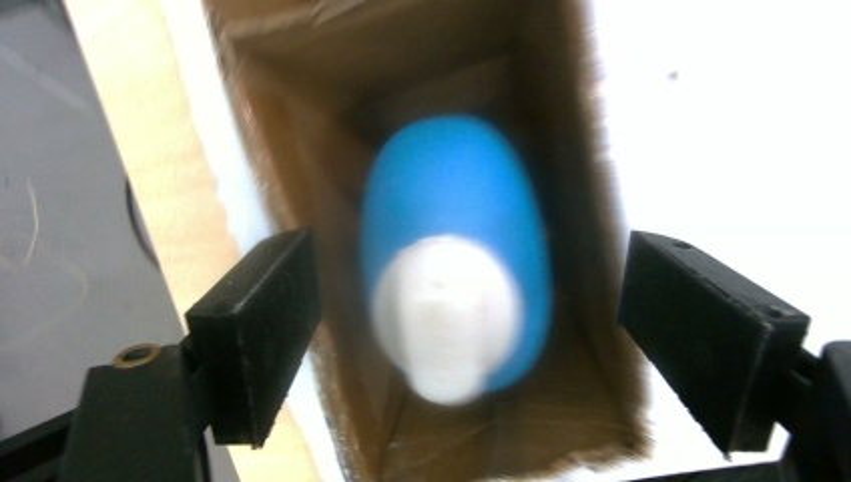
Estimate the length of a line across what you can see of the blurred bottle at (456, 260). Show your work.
Real size ≈ 8.8 cm
Endpoints: (431, 117), (480, 396)
Apparent size = √((480 − 431)² + (396 − 117)²) = 283 px
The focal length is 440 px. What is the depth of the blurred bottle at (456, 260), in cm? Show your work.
Distance = focal length × real size / apparent size = 440 × 8.8 / 283 = 13.7 cm
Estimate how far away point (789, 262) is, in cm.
26.0
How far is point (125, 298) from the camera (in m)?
1.108
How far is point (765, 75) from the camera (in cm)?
24.5
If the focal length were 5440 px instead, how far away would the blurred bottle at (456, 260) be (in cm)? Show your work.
Distance = focal length × real size / apparent size = 5440 × 8.8 / 283 = 169.2 cm
